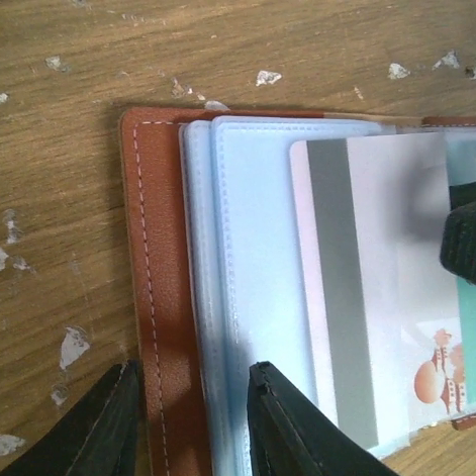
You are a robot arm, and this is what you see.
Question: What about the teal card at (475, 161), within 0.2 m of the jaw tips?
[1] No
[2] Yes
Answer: 2

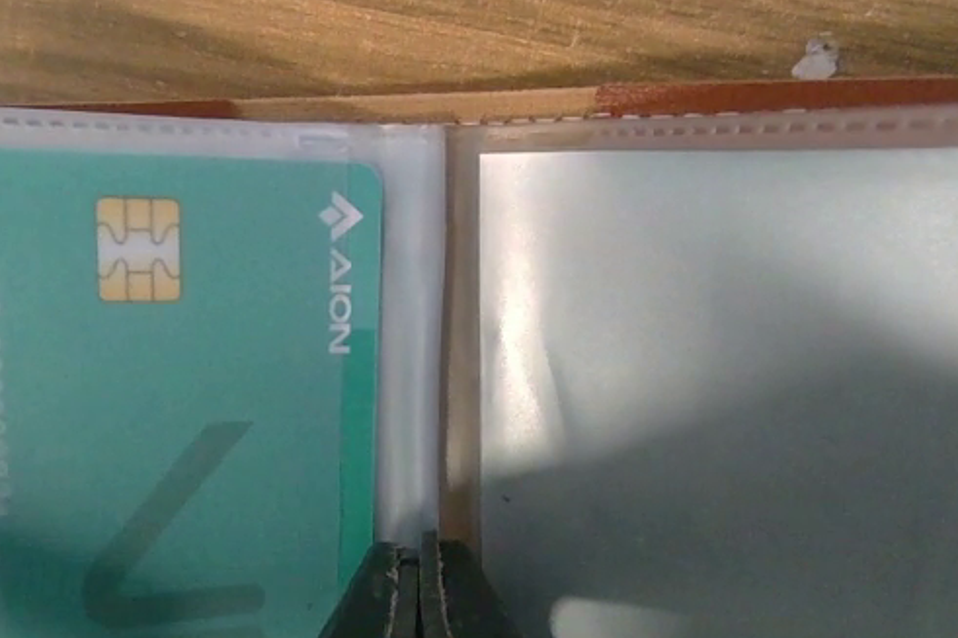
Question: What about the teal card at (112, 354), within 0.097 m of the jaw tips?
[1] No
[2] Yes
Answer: 2

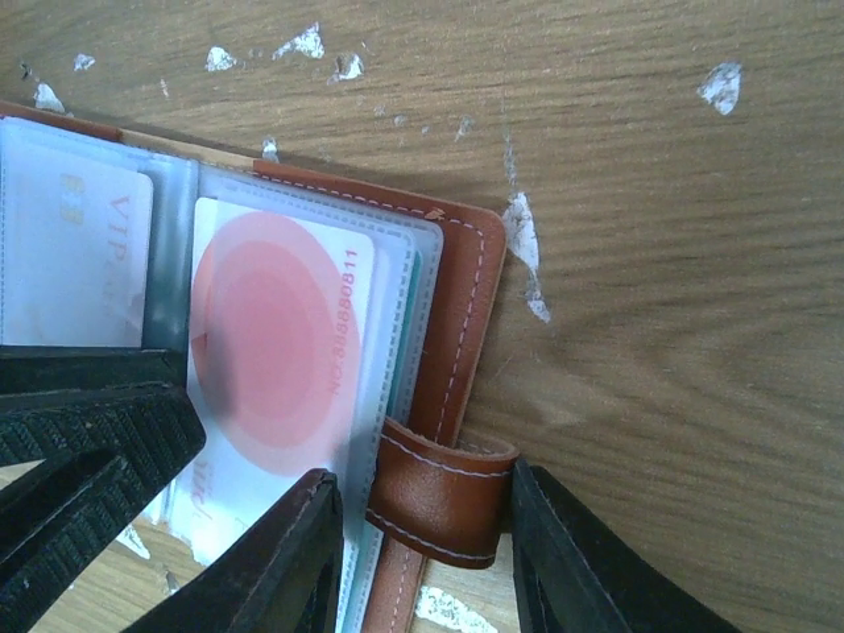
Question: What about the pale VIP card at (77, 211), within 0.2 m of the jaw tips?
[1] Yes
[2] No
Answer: 1

